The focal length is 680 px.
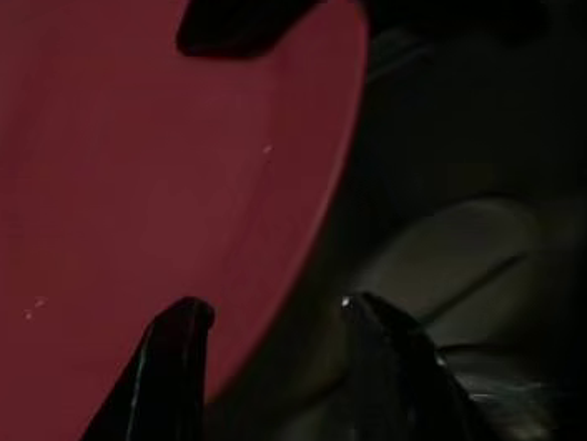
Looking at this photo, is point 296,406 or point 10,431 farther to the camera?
point 296,406

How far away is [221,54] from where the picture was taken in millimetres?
205

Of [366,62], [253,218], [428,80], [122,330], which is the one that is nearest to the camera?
[366,62]

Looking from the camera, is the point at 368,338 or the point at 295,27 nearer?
the point at 368,338

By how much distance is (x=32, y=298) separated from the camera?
249 mm

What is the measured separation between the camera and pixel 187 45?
0.21m

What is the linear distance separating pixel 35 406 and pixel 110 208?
0.236ft

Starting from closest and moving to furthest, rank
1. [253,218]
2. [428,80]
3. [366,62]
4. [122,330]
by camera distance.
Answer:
[366,62], [253,218], [122,330], [428,80]

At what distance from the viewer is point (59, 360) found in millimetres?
224

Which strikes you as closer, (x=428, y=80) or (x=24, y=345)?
(x=24, y=345)

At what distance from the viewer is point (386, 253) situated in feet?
1.92

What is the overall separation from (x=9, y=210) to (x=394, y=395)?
0.761 feet

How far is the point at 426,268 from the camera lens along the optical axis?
1.828 ft

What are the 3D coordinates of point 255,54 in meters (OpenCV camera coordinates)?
(-0.011, -0.048, 0.197)

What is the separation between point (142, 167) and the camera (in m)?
0.23

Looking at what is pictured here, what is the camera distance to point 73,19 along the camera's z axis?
0.868 feet

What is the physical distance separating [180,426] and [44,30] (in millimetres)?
238

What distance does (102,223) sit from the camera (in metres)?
0.24

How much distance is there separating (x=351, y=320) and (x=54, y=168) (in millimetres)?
192

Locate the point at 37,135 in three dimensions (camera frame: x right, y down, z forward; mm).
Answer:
(-106, -35, 275)

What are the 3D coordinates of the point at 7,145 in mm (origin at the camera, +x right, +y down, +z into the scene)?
(-123, -33, 284)

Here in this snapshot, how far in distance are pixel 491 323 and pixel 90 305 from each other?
341mm

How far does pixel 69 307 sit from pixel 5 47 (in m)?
0.12
